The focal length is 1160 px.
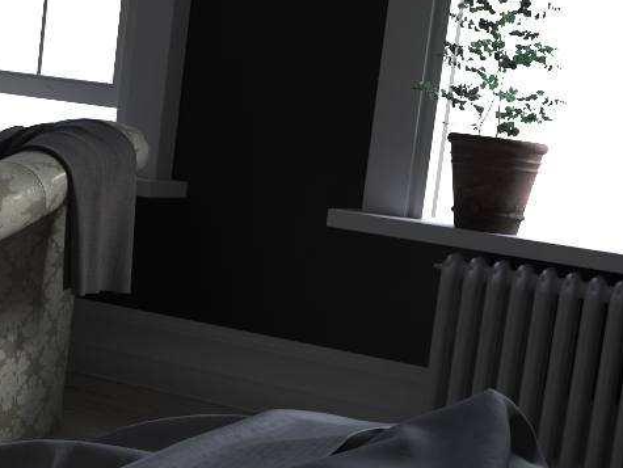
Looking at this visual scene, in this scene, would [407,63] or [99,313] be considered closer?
[407,63]

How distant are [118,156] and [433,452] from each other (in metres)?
2.46

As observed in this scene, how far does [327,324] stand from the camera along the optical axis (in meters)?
4.76

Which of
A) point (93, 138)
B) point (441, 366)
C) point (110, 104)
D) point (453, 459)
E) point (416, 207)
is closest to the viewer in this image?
point (453, 459)

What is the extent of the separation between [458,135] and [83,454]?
276cm

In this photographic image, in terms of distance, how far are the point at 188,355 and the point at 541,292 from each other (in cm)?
169

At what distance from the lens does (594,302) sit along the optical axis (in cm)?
394

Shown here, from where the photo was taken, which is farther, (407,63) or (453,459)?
(407,63)

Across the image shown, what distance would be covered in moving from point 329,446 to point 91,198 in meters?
2.17

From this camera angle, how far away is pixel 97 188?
3745mm

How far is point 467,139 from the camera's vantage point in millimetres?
4144

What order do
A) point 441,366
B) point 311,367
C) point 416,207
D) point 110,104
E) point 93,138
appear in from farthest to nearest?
point 110,104 → point 311,367 → point 416,207 → point 441,366 → point 93,138

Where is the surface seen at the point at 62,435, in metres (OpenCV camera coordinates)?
(-0.89, 0.73, 4.19)

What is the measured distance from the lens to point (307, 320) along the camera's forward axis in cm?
479

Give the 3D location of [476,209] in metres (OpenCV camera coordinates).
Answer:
(0.60, -0.09, 4.18)

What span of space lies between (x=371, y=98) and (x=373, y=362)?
1.06 m

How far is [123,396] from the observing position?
16.0 feet

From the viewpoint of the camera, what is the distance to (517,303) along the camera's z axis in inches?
159

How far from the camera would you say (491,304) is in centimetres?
408

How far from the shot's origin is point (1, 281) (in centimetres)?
373

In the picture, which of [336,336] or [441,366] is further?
[336,336]

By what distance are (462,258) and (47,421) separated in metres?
1.59

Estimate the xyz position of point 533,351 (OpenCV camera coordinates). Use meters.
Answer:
(0.78, 0.41, 4.02)
